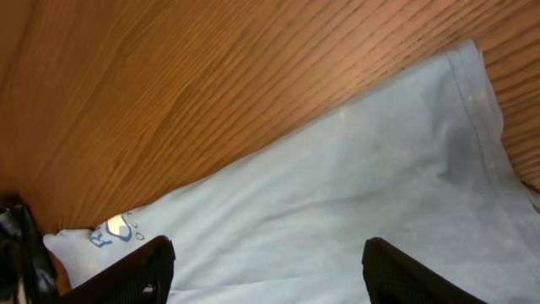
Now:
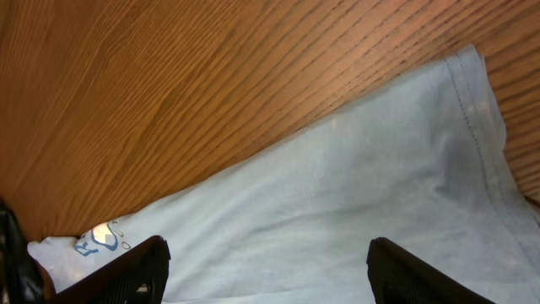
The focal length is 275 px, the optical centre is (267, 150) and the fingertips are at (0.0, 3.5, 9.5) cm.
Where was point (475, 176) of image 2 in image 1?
[474, 161]
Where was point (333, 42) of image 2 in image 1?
[342, 39]
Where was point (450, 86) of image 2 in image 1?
[450, 78]
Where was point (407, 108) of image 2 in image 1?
[411, 99]
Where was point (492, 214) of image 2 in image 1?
[490, 197]
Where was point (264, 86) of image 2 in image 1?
[276, 81]
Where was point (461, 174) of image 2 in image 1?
[461, 160]
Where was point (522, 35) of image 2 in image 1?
[517, 30]
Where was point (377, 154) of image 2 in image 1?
[383, 143]
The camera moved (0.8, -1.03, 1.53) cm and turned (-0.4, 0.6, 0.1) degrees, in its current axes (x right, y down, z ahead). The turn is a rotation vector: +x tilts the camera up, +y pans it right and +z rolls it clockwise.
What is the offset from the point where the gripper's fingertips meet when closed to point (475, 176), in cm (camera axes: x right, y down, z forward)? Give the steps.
Same point in image 1: (474, 161)
Lens distortion: small
Without the rotation = (474, 161) rotated by (0.4, -0.6, -0.1) degrees = (469, 159)
Shift in y = 159 - 176 = -17 px
Pixels from centre = 159 - 150 = 9 px
Depth = (focal length * move down - pixels from centre * move ahead) / shift = (275 * (-1.03) - 9 * 1.53) / (-17) = (-283.25 - 13.77) / (-17) = -297.02 / (-17) = 17.5 cm
Right of the camera: about 13.4 cm
Down from the camera: about 1.6 cm
From the fingertips = (right, down, depth) - fingertips = (13.4, 1.6, 17.5) - (0.0, 3.5, 9.5) = (13.4, -1.9, 8.0) cm
Between the fingers? no
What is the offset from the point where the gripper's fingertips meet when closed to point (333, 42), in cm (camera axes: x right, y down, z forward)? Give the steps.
Same point in image 1: (342, 39)
Lens distortion: small
Without the rotation = (342, 39) rotated by (0.4, -0.6, -0.1) degrees = (339, 37)
Shift in x = 339 - 333 = 6 px, too small to triangulate
Depth: about 20.2 cm
Right of the camera = (x - centre x) * depth / focal length = (333 - 267) * 20.2 / 275 = 4.8 cm
Down from the camera = (y - centre y) * depth / focal length = (42 - 150) * 20.2 / 275 = -7.9 cm
From the fingertips = (right, down, depth) - fingertips = (4.8, -7.9, 20.2) - (0.0, 3.5, 9.5) = (4.8, -11.4, 10.7) cm
Between the fingers? no
